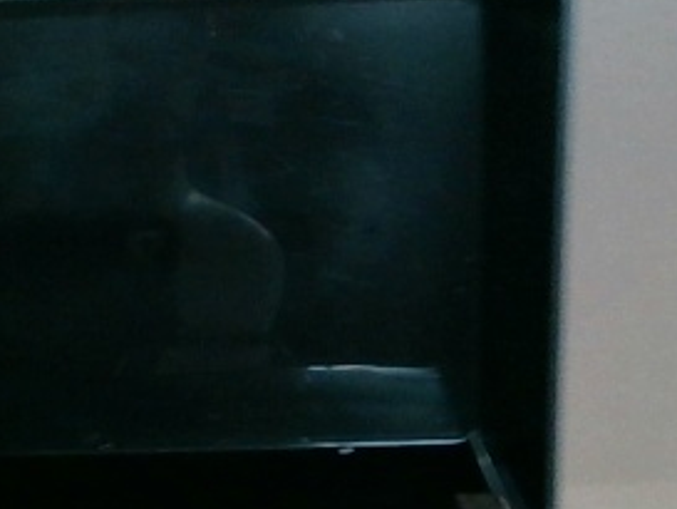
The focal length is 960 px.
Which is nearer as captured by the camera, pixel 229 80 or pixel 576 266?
pixel 229 80

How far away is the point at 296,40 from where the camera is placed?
408mm

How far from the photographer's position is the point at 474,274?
1.462 ft

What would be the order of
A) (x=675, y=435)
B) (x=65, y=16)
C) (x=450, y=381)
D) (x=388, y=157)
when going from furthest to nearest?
(x=675, y=435), (x=450, y=381), (x=388, y=157), (x=65, y=16)

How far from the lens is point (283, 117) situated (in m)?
0.417

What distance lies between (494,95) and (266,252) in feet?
0.399

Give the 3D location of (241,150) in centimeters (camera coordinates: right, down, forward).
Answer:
(-4.3, -4.6, 42.0)

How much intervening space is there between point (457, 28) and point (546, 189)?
79 mm

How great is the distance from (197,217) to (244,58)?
74 mm

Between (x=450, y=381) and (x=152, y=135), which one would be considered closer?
(x=152, y=135)

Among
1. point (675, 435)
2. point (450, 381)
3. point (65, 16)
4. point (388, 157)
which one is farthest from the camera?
point (675, 435)

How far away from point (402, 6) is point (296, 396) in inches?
7.23

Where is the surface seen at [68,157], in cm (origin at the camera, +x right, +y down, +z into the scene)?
(-12.0, -4.3, 41.5)

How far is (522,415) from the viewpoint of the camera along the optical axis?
42.8cm

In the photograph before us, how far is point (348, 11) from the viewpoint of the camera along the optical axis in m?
0.406

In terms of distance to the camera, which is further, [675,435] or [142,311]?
[675,435]

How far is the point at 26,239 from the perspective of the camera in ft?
1.393

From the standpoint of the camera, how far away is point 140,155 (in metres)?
0.417

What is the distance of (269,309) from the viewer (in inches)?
17.44

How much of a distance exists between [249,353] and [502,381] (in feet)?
0.373

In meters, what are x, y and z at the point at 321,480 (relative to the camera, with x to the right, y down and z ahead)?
(-0.009, 0.100, 0.440)

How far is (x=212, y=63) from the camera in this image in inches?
16.04

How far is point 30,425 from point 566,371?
0.838 ft
